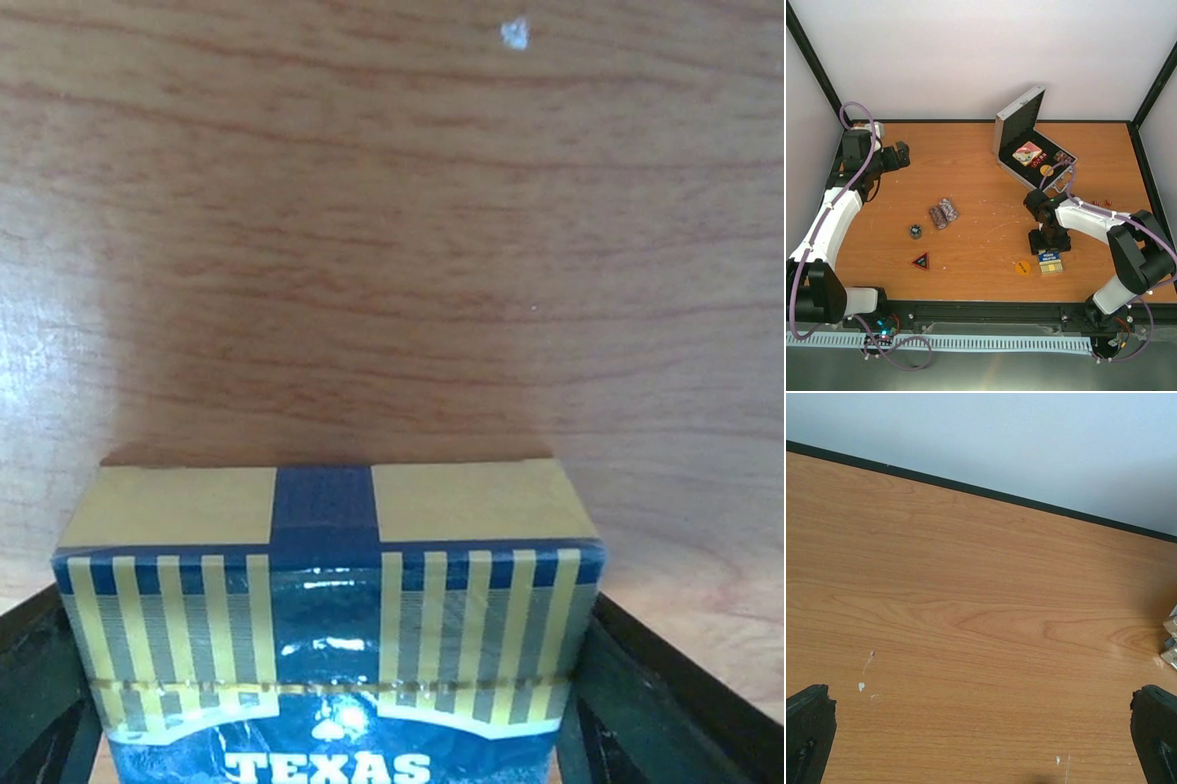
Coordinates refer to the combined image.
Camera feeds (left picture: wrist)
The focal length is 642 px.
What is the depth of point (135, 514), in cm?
8.0
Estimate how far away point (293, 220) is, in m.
0.074
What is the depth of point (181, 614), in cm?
7.6
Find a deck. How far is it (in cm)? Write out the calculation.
Position in the image: (330, 539)
Edges: (68, 621), (587, 621)
Size in the image = 587 − 68 = 519 px
Real size ≈ 6.3 cm
Depth = focal length × real size / size in the image = 642 × 6.3 / 519 = 7.8 cm
